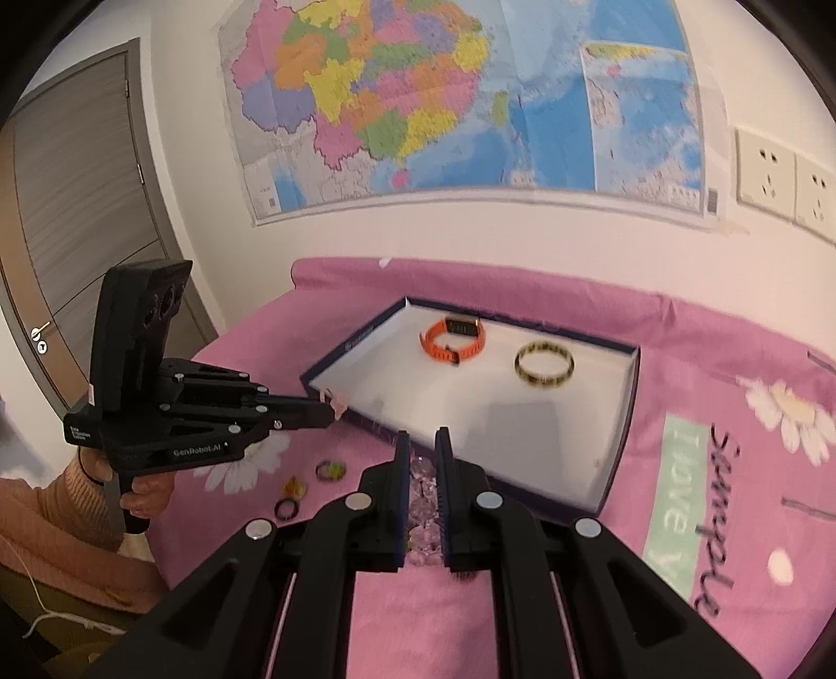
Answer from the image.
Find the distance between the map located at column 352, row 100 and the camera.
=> About 36.9 cm
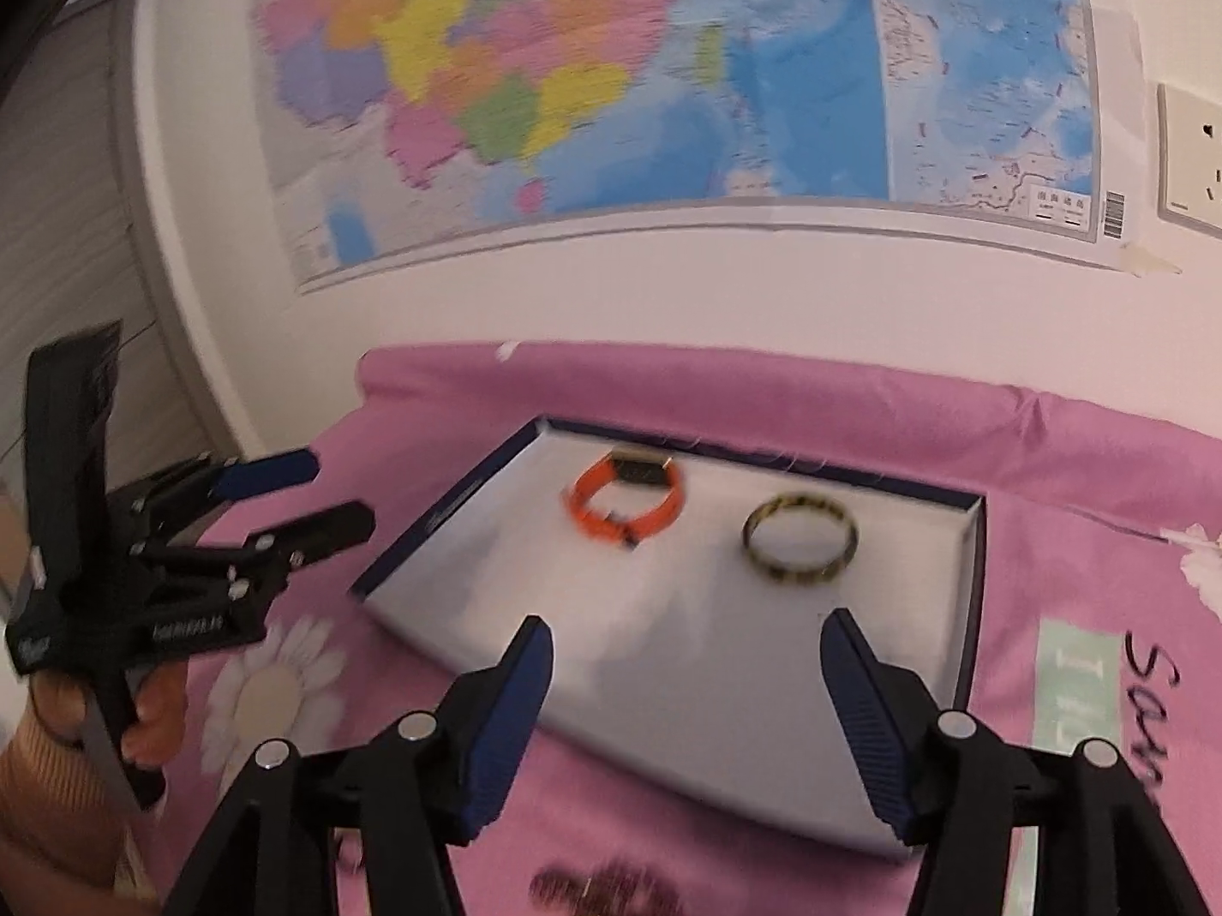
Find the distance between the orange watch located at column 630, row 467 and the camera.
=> About 32.6 cm
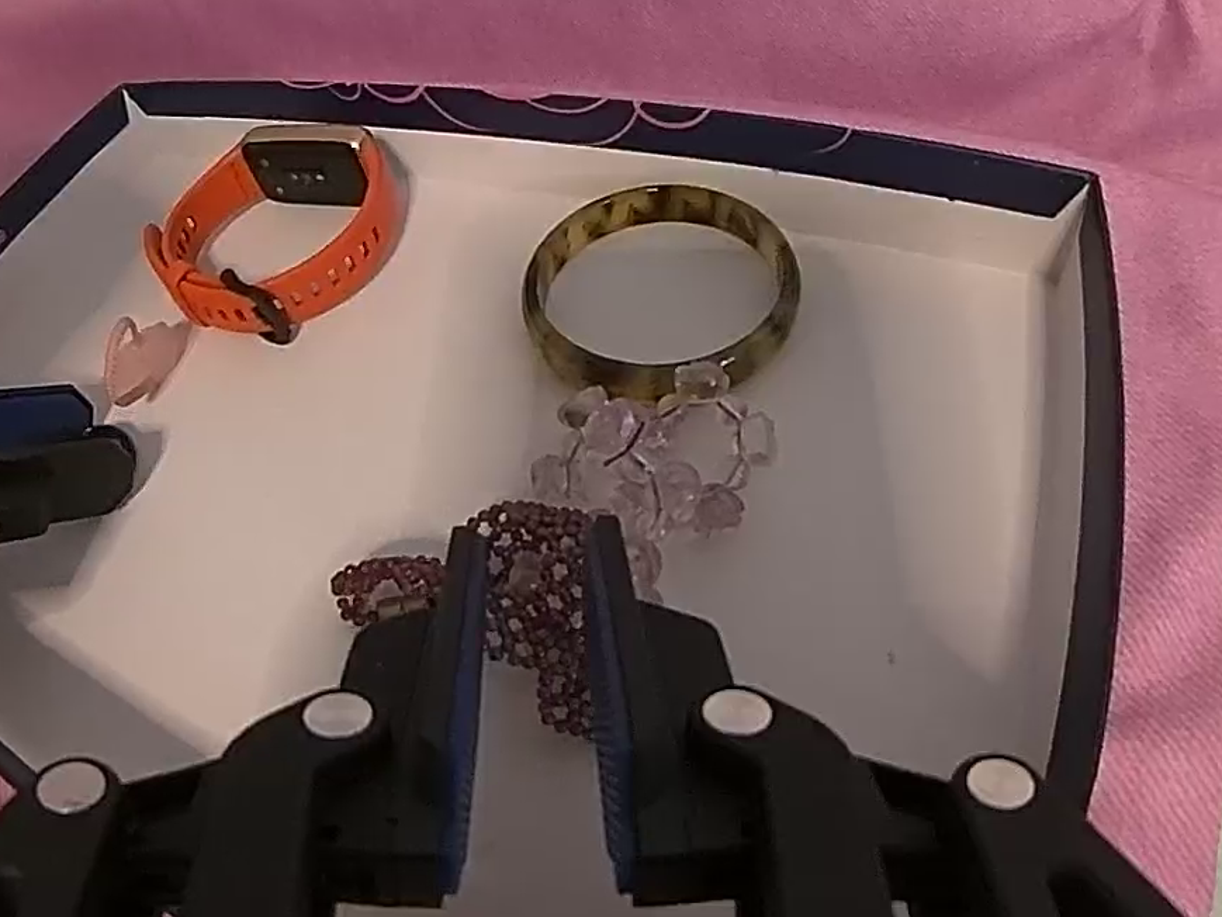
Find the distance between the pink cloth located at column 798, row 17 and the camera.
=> About 24.5 cm
